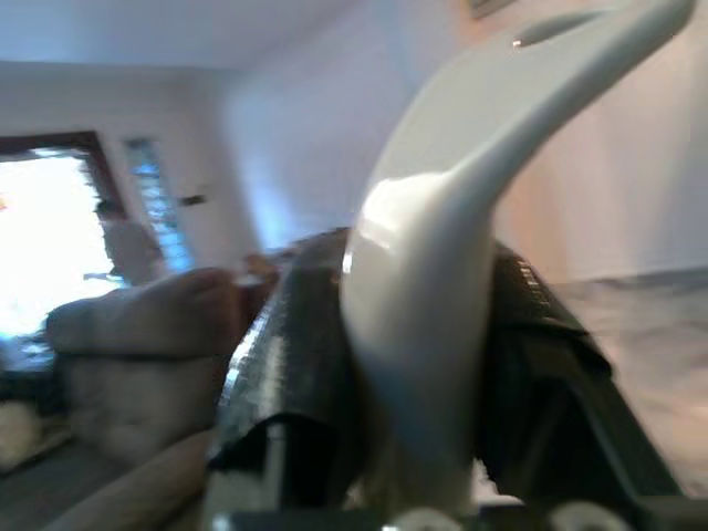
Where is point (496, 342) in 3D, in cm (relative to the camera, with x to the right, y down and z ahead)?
(1.9, 1.1, 6.1)

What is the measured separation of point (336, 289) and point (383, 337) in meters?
0.010

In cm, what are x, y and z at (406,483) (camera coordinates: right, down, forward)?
(0.8, 3.2, 6.5)

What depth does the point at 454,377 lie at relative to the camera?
0.193 feet

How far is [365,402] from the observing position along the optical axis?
61 millimetres

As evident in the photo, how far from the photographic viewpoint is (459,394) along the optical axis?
60 mm

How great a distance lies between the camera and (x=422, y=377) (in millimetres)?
58

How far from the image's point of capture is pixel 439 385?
59 mm

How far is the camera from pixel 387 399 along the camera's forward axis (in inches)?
2.36

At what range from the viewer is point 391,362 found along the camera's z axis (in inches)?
2.27

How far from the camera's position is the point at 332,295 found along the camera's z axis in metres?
0.062

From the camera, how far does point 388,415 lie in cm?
6.1

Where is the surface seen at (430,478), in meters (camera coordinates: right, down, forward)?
(0.011, 0.031, 0.065)

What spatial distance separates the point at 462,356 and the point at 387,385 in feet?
0.034
